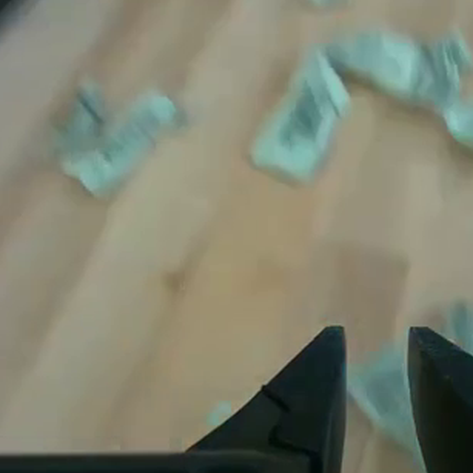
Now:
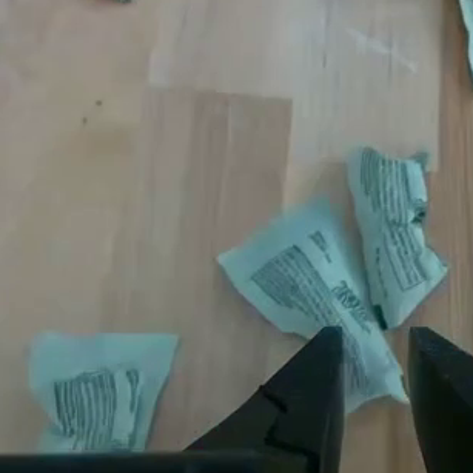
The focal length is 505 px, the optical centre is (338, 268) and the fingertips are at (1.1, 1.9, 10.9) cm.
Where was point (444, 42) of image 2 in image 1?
out of view
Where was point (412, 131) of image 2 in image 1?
out of view
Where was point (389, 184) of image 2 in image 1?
out of view
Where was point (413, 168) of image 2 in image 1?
out of view
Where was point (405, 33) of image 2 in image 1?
out of view
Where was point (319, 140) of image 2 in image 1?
[426, 292]
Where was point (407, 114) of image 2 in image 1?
out of view
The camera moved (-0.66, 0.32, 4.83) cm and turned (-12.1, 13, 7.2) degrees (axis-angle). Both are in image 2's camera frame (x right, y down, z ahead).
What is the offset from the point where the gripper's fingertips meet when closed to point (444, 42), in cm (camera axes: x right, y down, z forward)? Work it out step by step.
In image 1: out of view, so can't triangulate
Estimated depth: about 15.6 cm
Right of the camera = (x - centre x) * depth / focal length = (444 - 338) * 15.6 / 505 = 3.3 cm
Down from the camera = (y - centre y) * depth / focal length = (42 - 268) * 15.6 / 505 = -7.0 cm
Offset = (right, down, depth) - fingertips = (3.3, -7.0, 15.6) - (1.1, 1.9, 10.9) = (2.2, -8.9, 4.7) cm
Is that point where the fingertips would close? no
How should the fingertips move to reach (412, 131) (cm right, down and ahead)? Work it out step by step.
In image 1: out of view, so can't triangulate
Estimated depth: about 14.7 cm
Right of the camera = (x - centre x) * depth / focal length = (412 - 338) * 14.7 / 505 = 2.2 cm
Down from the camera = (y - centre y) * depth / focal length = (131 - 268) * 14.7 / 505 = -4.0 cm
Offset = (right, down, depth) - fingertips = (2.2, -4.0, 14.7) - (1.1, 1.9, 10.9) = (1.1, -5.9, 3.8) cm
Is that point where the fingertips would close? no
